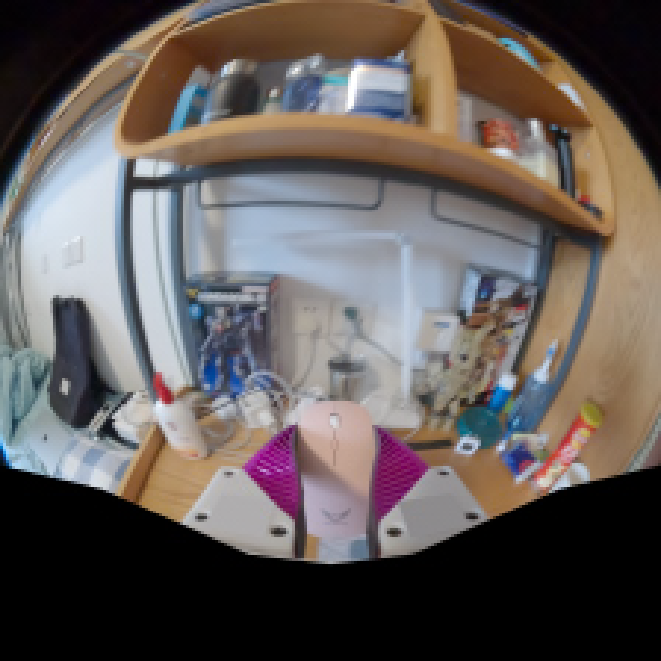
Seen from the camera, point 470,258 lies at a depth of 524 millimetres.
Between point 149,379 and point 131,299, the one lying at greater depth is point 149,379.
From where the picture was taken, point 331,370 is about 562 millimetres away.
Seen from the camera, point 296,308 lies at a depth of 577 millimetres.
